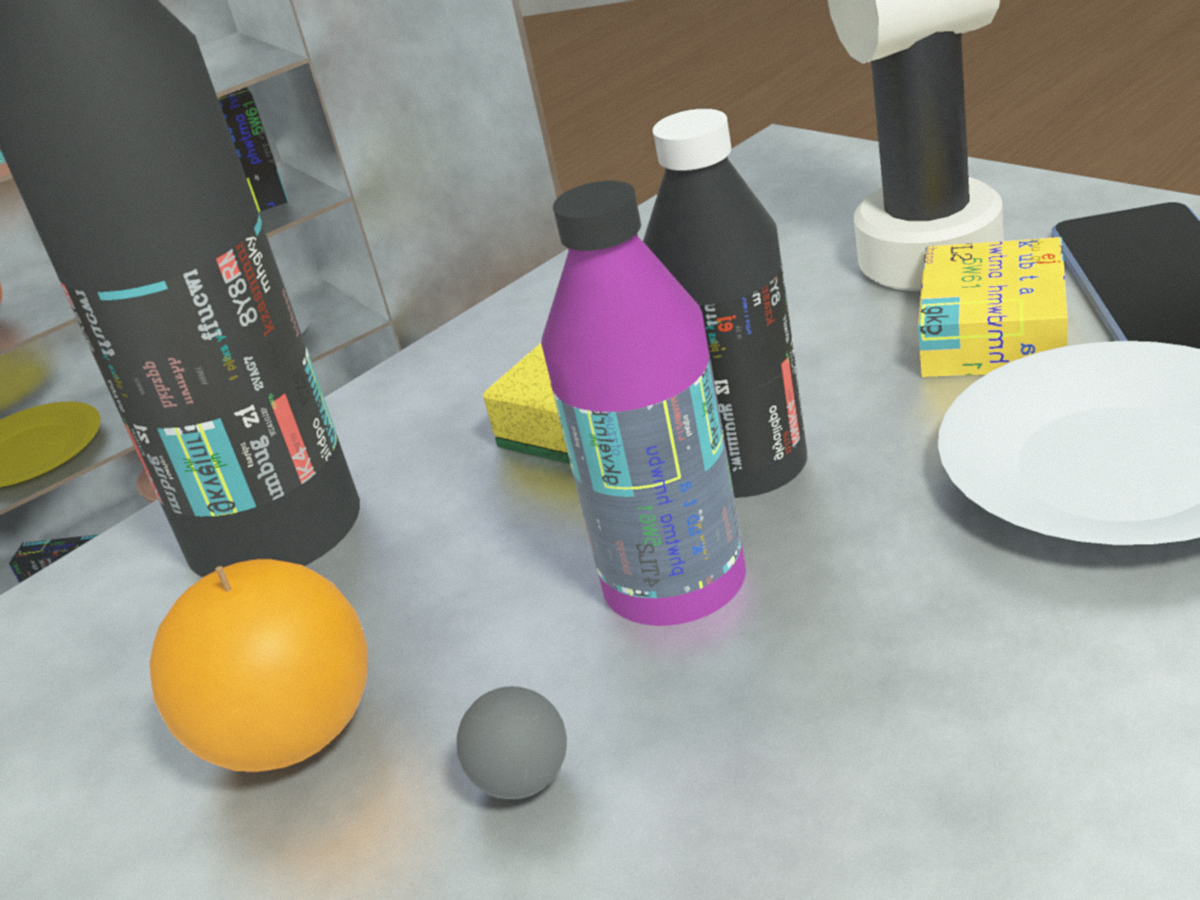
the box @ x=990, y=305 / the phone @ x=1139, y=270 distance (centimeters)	10
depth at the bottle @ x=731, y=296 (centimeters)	58
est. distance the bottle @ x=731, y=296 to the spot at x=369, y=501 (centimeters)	22
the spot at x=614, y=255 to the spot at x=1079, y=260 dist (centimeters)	34
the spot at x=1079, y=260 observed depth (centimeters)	74
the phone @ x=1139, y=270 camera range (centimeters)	72
